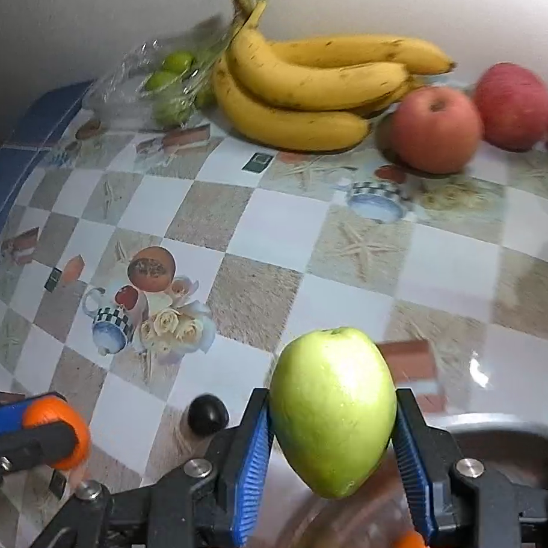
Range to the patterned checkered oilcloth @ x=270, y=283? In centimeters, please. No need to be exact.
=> 27 centimeters.
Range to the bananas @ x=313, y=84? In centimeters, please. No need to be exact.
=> 26 centimeters.
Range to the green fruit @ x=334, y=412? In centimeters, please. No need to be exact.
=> 10 centimeters.
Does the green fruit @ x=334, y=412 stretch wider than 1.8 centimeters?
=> Yes.
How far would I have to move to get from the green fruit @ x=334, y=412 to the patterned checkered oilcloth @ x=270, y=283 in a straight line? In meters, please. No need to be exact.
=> 0.18 meters.
